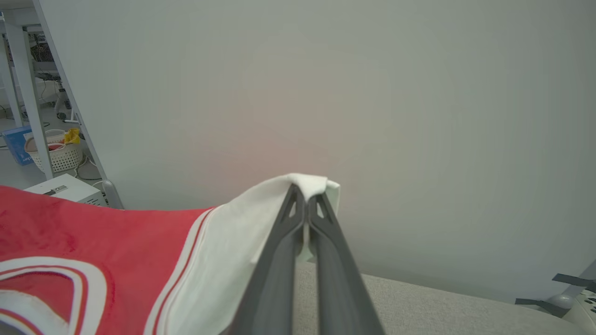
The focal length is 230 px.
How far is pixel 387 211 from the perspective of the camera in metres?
0.40

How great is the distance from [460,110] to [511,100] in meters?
0.06

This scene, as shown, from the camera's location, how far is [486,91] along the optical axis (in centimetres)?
27.8

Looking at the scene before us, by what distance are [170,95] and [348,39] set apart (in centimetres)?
31.6

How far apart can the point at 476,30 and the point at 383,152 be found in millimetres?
181

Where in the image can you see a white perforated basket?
[56,156]

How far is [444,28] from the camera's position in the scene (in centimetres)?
26.1

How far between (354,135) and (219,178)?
275mm

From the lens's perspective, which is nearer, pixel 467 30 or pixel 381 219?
pixel 467 30

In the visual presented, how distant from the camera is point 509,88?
0.884 feet

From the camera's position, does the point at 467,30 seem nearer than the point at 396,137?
Yes

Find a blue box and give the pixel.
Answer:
[14,144]

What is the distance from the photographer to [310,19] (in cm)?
29.3

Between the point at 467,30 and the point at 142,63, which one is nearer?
the point at 467,30

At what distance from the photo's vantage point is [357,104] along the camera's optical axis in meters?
0.33

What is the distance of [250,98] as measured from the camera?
364mm

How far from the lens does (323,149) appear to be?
1.208ft

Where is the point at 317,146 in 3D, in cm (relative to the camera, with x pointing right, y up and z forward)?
(3.3, 3.1, 36.9)

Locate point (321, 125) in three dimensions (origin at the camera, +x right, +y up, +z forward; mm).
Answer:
(37, 62, 351)
